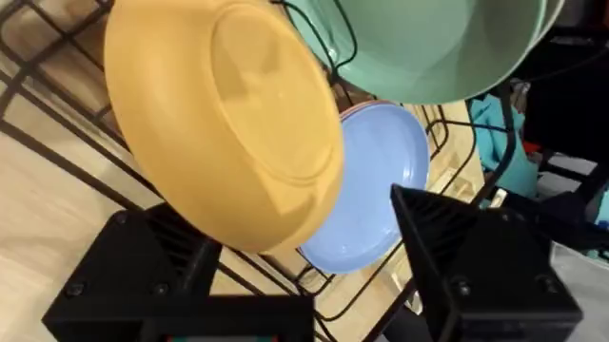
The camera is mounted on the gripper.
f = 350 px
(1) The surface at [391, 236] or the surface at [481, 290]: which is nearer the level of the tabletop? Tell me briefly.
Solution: The surface at [391, 236] is lower.
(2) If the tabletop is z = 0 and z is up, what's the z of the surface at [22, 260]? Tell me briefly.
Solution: Its height is 0.0 cm.
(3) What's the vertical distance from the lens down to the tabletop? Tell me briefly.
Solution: The camera is at 26.6 cm.
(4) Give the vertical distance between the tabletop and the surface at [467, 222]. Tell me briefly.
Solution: Its height is 20.7 cm.
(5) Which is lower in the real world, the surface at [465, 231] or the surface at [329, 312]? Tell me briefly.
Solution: It's the surface at [329, 312].
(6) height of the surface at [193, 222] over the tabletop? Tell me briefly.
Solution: It's 14.6 cm up.
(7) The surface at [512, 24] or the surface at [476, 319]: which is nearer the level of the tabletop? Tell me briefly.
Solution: The surface at [512, 24] is lower.
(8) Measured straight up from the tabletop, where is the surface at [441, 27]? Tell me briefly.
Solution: Its height is 8.9 cm.
